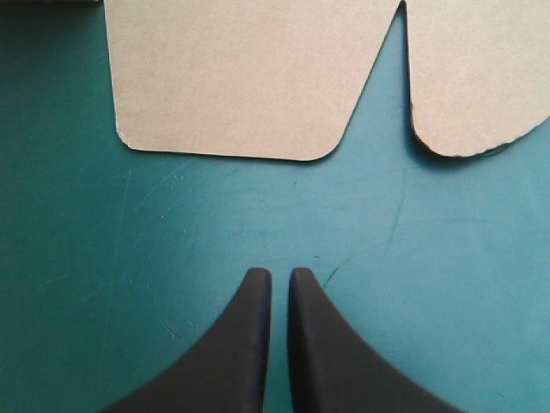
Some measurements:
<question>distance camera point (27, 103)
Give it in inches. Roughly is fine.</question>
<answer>9 in.</answer>
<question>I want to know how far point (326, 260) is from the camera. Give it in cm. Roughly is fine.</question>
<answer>20 cm.</answer>
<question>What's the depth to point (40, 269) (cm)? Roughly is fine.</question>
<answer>21 cm.</answer>
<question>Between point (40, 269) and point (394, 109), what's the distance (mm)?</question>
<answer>193 mm.</answer>
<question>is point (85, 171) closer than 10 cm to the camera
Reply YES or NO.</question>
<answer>NO.</answer>
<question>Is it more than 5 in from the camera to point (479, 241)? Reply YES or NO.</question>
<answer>YES.</answer>
